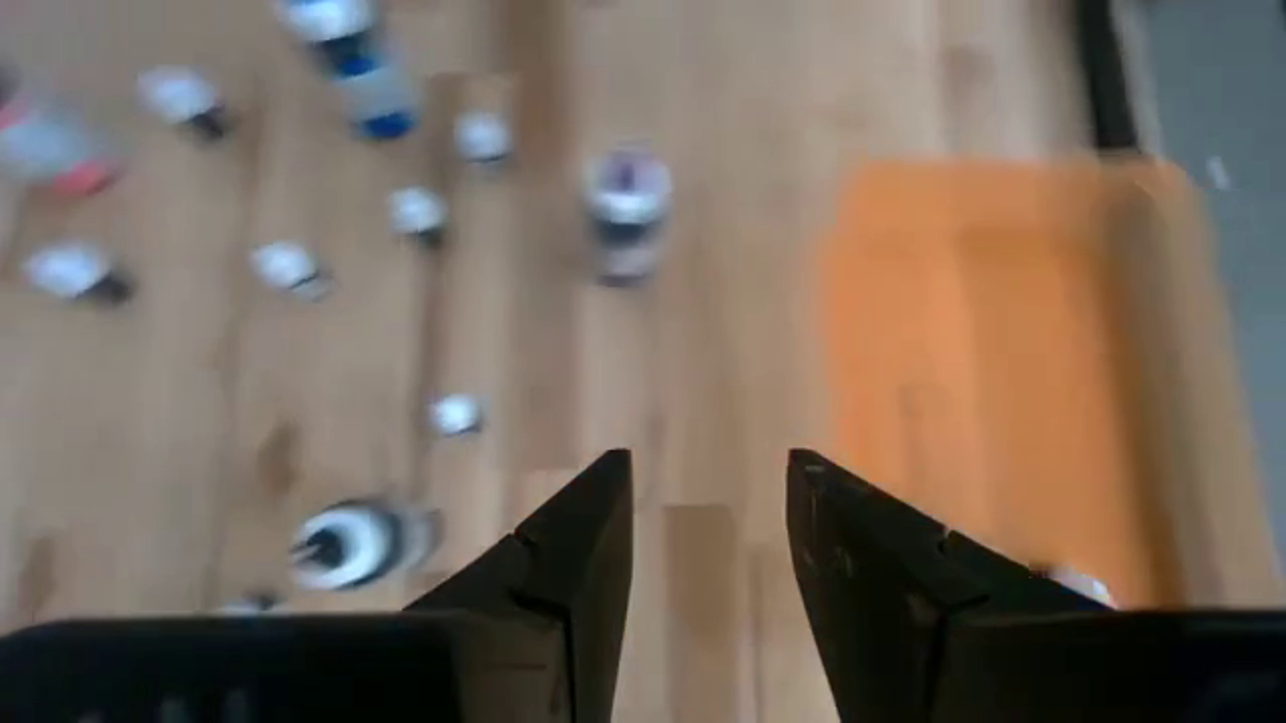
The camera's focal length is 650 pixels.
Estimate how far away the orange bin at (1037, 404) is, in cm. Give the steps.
Real span ≈ 21.4 cm
Edges: (1046, 165), (1052, 562)
Span in pixels = √((1052 − 1046)² + (562 − 165)²) = 397 px
Depth = focal length × real span / span in pixels = 650 × 21.4 / 397 = 35.0 cm
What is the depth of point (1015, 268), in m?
0.38
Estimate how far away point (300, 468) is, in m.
0.33
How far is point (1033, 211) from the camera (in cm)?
37.9
